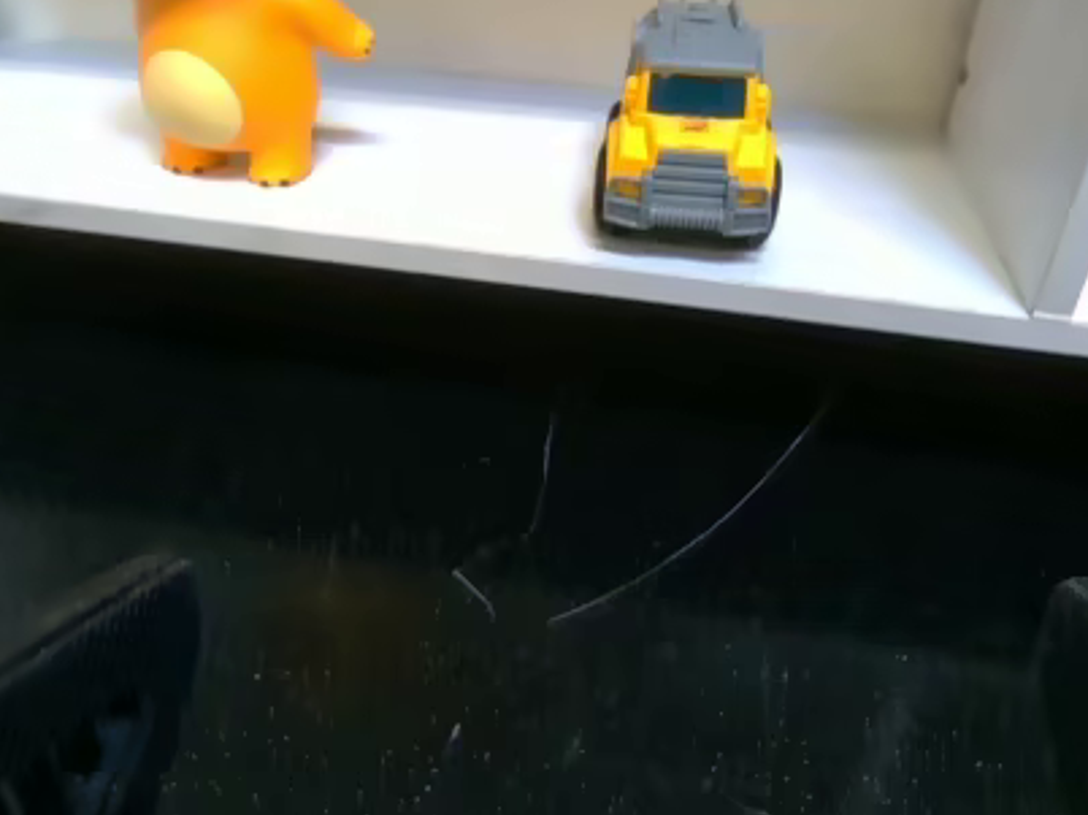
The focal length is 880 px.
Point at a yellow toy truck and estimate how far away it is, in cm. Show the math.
Location: (691, 174)
Edges: (612, 111), (768, 125)
Apparent span = √((768 - 612)² + (125 - 111)²) = 157 px
Real span ≈ 5.2 cm
Distance from the camera = focal length · real span / apparent span = 880 · 5.2 / 157 = 29.1 cm
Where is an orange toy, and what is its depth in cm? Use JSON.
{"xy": [234, 14], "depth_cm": 30.8}
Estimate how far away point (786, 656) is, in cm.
27.6
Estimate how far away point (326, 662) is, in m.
0.269
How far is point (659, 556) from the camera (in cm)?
31.1
